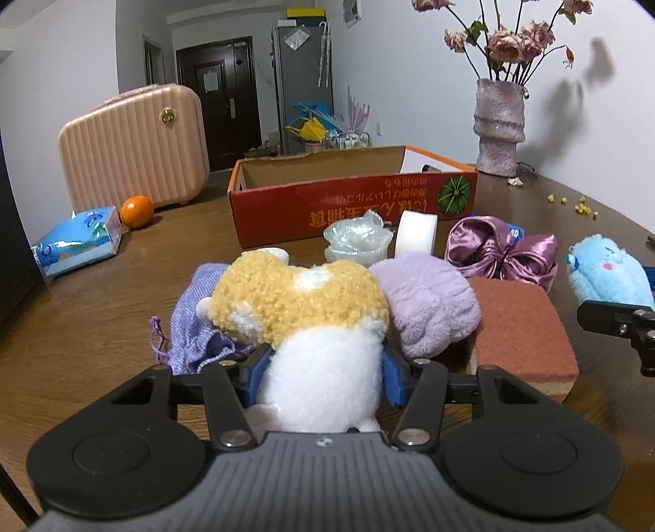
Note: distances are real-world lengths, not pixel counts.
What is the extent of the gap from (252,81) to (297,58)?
1859 millimetres

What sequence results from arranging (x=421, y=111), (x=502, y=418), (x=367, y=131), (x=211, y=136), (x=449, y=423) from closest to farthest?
(x=502, y=418) → (x=449, y=423) → (x=421, y=111) → (x=367, y=131) → (x=211, y=136)

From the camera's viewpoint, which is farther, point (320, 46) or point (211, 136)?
point (211, 136)

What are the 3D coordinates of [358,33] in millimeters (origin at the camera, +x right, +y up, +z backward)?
(241, 1774, -1736)

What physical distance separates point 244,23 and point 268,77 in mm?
1027

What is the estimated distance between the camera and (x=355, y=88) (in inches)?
83.18

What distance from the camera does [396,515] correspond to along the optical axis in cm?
3.8

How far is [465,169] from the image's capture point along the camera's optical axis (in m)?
0.391

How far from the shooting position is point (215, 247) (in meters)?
0.369

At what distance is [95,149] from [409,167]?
0.609 meters

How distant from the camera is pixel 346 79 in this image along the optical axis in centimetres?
226.9

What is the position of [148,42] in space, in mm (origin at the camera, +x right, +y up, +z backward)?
(-2049, 2671, -2305)

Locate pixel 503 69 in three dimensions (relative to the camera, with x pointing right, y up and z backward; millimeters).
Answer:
(400, 462, -489)

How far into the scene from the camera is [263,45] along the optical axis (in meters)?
3.617

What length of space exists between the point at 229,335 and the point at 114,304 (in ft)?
0.680

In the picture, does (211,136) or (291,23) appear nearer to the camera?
(291,23)

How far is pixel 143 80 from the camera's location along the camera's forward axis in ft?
7.752

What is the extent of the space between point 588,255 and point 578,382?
0.300 feet

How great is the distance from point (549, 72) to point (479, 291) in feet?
2.705

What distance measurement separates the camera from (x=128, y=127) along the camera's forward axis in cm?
42.4

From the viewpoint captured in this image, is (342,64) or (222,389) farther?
(342,64)

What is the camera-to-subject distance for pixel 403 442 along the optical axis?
0.058 m

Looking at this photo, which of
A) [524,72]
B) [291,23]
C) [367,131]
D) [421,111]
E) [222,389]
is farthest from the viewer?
[291,23]
